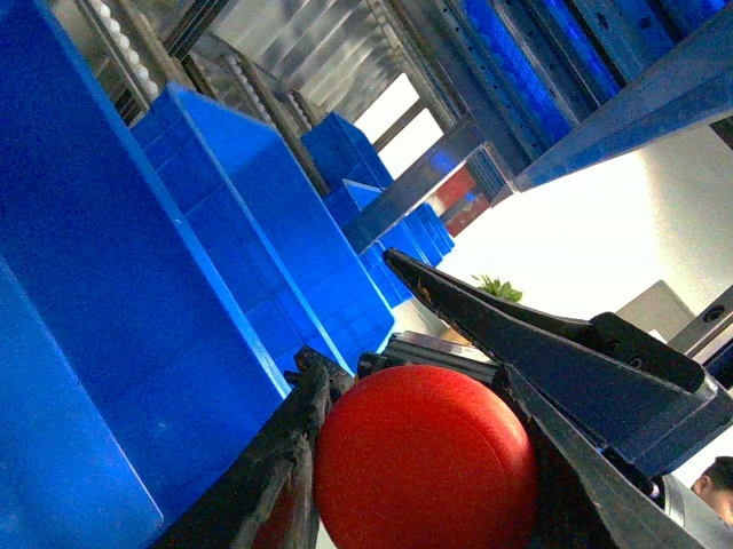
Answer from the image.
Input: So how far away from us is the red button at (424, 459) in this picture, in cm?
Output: about 7.4 centimeters
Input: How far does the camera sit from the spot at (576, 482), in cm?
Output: about 6.7 centimeters
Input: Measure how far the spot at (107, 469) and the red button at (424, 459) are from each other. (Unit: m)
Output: about 0.362 meters
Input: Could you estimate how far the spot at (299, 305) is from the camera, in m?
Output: about 0.473 meters
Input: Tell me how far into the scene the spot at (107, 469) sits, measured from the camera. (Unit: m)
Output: about 0.347 meters
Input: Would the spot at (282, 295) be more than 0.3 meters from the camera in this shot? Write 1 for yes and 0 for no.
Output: 1
